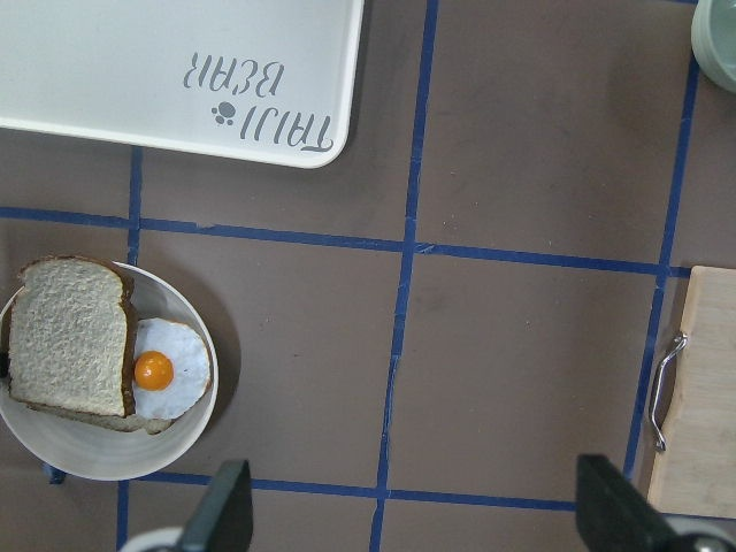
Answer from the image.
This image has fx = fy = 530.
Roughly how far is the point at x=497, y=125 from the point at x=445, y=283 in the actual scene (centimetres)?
Around 14.6 cm

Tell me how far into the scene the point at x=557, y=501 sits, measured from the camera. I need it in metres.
Around 0.519 m

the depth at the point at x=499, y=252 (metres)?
Around 0.485 m

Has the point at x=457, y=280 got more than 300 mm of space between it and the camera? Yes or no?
Yes

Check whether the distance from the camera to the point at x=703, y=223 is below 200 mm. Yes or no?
No

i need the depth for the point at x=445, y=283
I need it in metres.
Around 0.488 m

